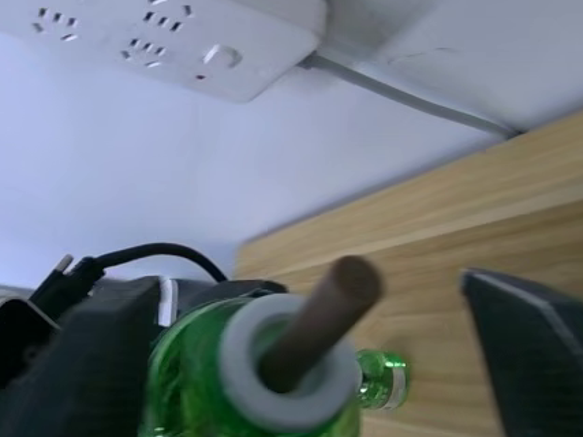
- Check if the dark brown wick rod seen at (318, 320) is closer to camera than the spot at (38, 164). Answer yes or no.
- Yes
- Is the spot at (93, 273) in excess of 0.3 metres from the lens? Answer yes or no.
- No
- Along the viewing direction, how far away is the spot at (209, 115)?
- Approx. 0.373 metres
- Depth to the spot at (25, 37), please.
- Approx. 0.252 metres
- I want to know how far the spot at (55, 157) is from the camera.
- Approx. 0.459 metres
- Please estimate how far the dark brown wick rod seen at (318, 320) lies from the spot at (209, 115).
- Approx. 0.312 metres
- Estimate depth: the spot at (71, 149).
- Approx. 0.440 metres
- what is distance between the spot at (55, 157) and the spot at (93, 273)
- Approx. 0.282 metres
